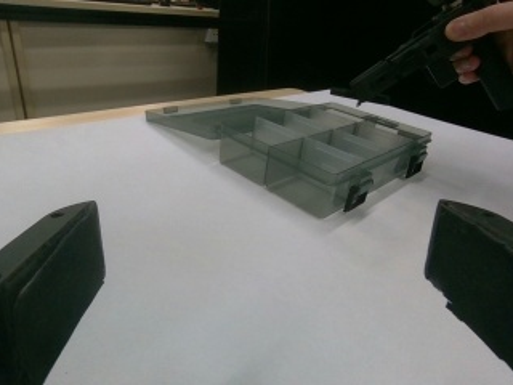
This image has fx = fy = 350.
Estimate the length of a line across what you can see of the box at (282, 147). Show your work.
True span: about 29.6 cm
Endpoints: (152, 109), (391, 179)
Span in pixels = sqrt((391 - 152)^2 + (179 - 109)^2) = 249 px
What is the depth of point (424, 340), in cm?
18.4
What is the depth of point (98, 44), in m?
1.44
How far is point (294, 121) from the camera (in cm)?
38.3
